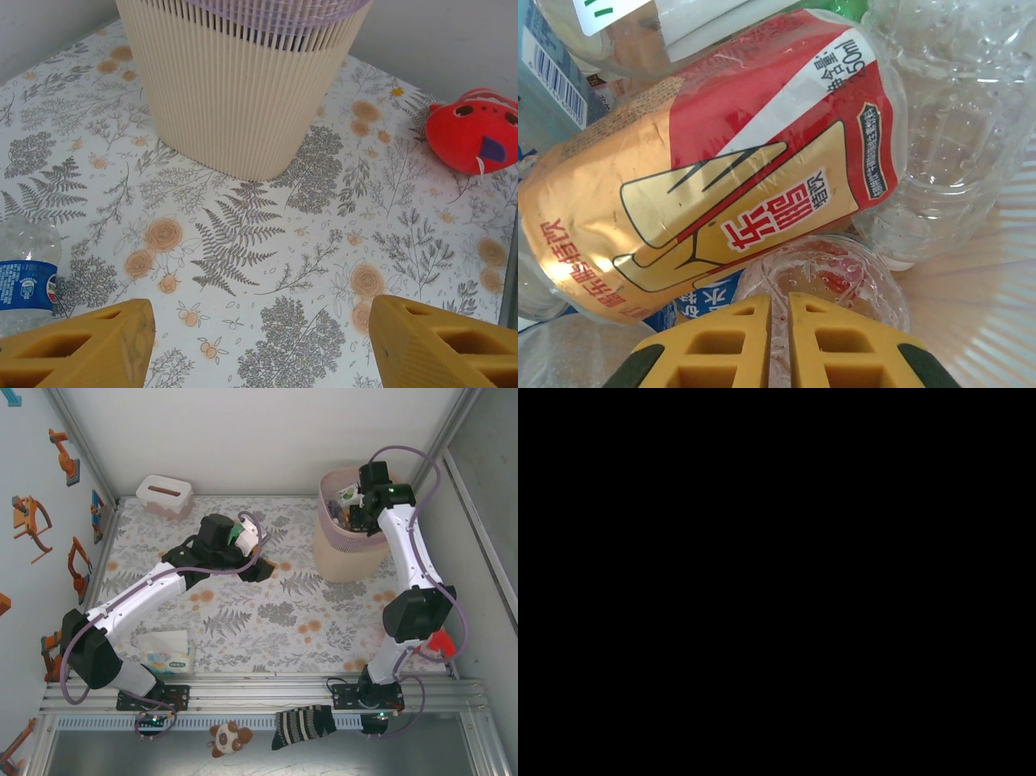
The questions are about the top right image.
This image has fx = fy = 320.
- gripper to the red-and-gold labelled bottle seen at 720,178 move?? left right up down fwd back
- 0.5 inches left, then 1.8 inches up, then 0.2 inches back
